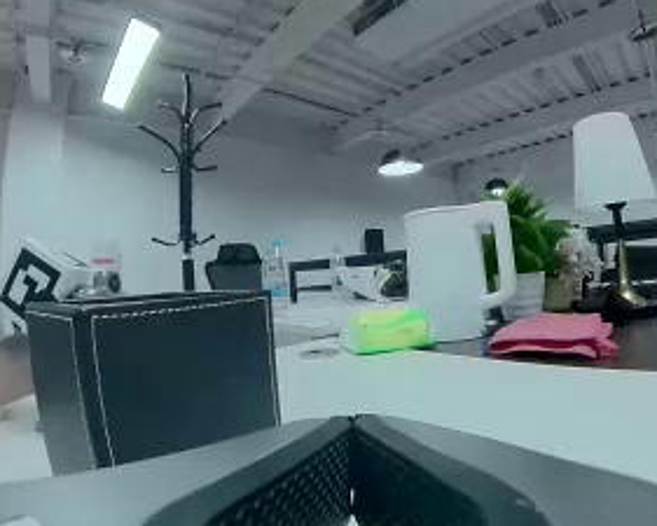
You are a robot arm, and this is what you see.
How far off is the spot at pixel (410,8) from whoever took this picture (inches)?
Roughly 82.9 inches from the viewpoint.
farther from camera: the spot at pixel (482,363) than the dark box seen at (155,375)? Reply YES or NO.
YES
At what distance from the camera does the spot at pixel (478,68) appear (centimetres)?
The depth is 306.1 centimetres.
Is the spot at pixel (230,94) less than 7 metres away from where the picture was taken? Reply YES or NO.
YES
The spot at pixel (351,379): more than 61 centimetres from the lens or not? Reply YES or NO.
NO
